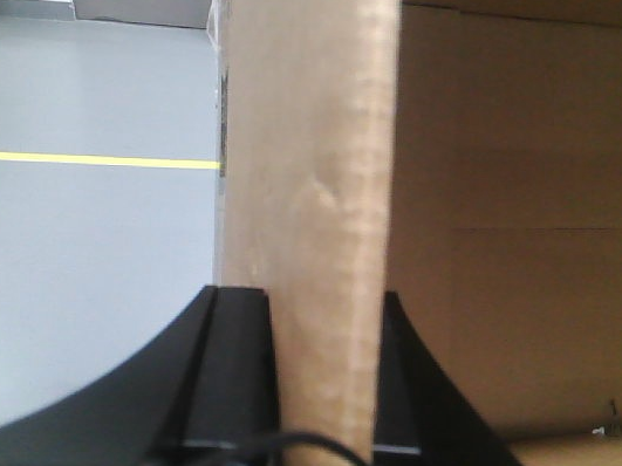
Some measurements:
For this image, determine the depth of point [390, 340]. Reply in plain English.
The camera sees point [390, 340] at a depth of 9.7 centimeters.
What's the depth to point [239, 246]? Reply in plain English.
From where the picture was taken, point [239, 246] is about 16.3 centimeters away.
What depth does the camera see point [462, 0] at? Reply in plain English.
From where the picture was taken, point [462, 0] is about 31.7 centimeters away.
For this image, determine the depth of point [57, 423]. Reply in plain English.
The camera sees point [57, 423] at a depth of 6.8 centimeters.
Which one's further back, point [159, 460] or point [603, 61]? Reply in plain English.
Given point [159, 460] and point [603, 61], the farther one from the lens is point [603, 61].
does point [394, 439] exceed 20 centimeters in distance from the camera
no
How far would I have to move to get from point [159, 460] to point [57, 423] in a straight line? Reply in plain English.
Point [57, 423] lies at a distance from point [159, 460] of about 1.4 centimeters.
